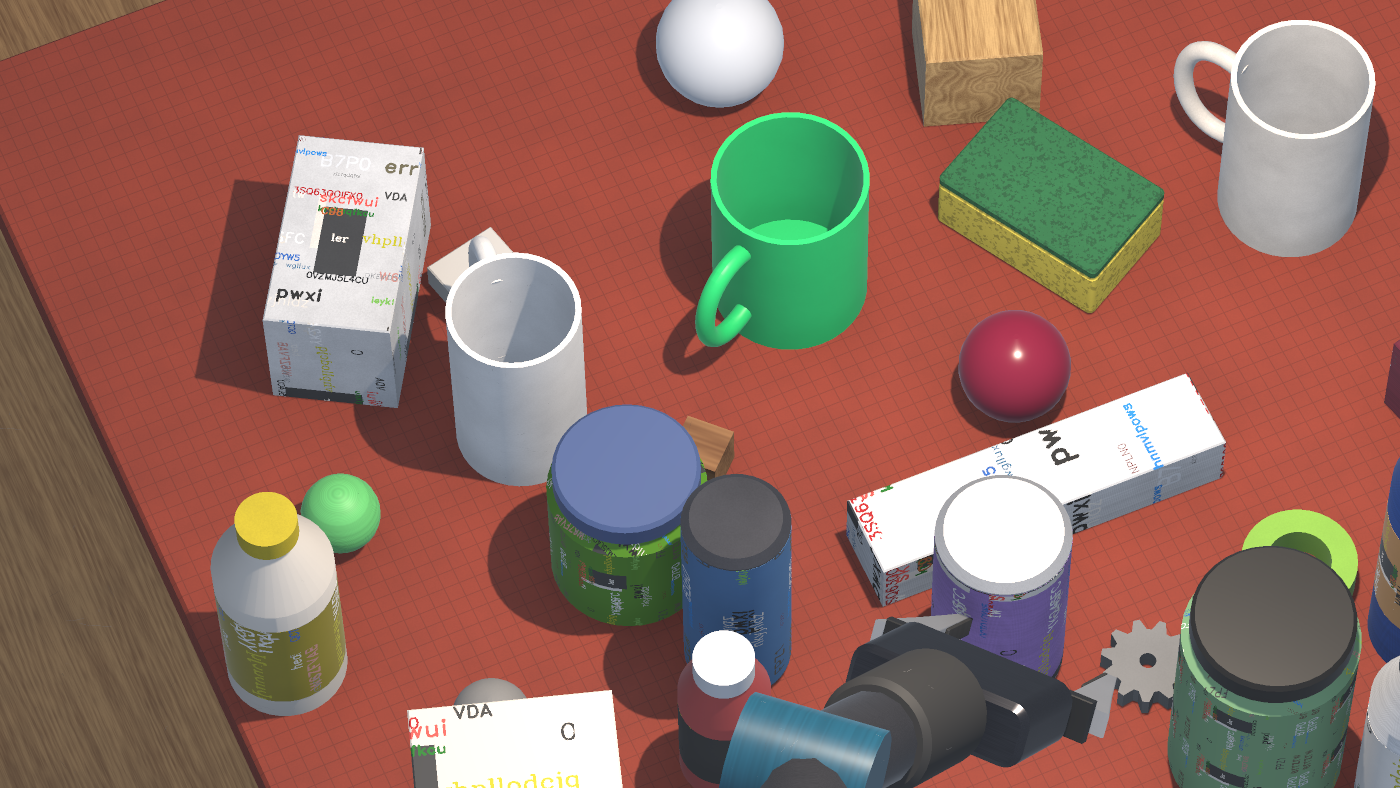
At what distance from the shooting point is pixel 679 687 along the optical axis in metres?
2.866

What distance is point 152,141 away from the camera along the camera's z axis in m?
3.120

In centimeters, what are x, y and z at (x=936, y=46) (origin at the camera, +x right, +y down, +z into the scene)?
(12.2, -17.9, 307.2)

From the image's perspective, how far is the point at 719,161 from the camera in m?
2.991

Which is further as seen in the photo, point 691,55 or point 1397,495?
point 691,55

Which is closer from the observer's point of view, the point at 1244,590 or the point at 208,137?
the point at 1244,590

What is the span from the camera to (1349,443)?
3.017 metres

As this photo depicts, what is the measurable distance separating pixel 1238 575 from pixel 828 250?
295 millimetres

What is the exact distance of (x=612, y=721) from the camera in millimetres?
2751

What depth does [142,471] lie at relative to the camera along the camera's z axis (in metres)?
3.017

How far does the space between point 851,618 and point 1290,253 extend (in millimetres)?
311

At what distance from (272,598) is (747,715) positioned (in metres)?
0.331

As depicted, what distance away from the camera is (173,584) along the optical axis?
2984mm

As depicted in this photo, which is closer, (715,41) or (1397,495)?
(1397,495)

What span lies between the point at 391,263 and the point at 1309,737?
0.525 m

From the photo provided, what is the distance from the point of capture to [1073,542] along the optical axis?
2.989 m

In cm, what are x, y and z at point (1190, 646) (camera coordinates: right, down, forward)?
(23.1, 11.9, 281.5)
